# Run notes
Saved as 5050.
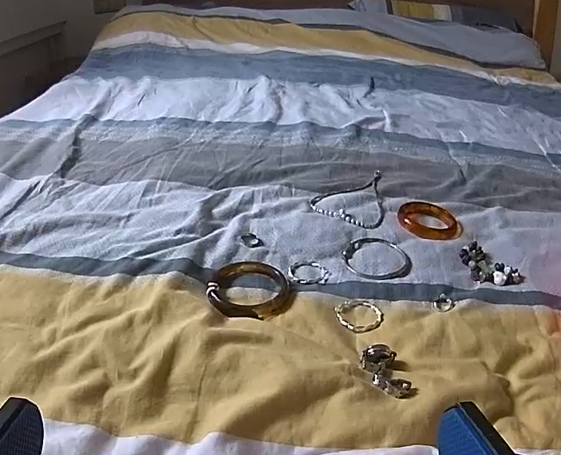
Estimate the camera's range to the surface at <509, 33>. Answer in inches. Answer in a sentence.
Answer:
Measured from the camera, the surface at <509, 33> is 63.1 inches away.
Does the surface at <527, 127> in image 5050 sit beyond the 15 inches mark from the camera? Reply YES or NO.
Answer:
YES
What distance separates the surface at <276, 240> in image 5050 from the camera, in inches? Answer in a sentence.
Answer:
From the look of it, the surface at <276, 240> in image 5050 is 20.0 inches from the camera.
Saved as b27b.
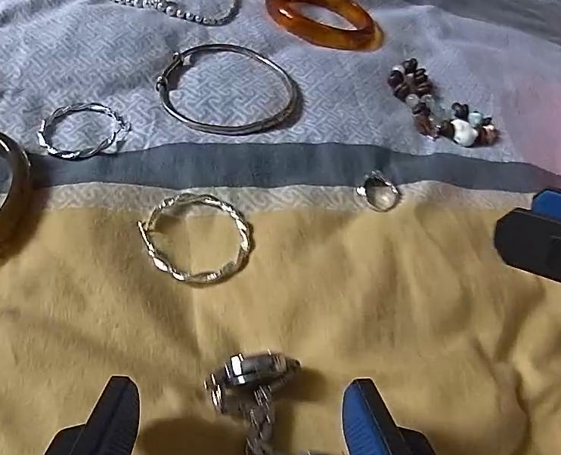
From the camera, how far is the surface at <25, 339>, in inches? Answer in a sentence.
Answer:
The estimated depth of the surface at <25, 339> from the camera is 5.1 inches.
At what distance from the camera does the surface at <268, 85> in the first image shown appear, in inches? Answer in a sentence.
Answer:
The range from the camera to the surface at <268, 85> in the first image shown is 41.1 inches.
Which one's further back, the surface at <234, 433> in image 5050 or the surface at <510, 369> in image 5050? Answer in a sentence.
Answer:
Of the surface at <234, 433> in image 5050 and the surface at <510, 369> in image 5050, the more remote from the camera is the surface at <510, 369> in image 5050.
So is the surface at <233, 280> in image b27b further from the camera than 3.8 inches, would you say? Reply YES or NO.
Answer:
YES
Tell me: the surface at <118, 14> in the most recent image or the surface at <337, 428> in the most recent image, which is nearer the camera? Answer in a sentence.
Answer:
Of the surface at <118, 14> in the most recent image and the surface at <337, 428> in the most recent image, the one in front from the camera's view is the surface at <337, 428> in the most recent image.
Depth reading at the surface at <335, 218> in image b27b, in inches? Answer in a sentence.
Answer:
The image puts the surface at <335, 218> in image b27b at a depth of 7.6 inches.
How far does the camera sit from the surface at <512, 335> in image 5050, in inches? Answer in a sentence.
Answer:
The surface at <512, 335> in image 5050 is at a depth of 15.3 inches.
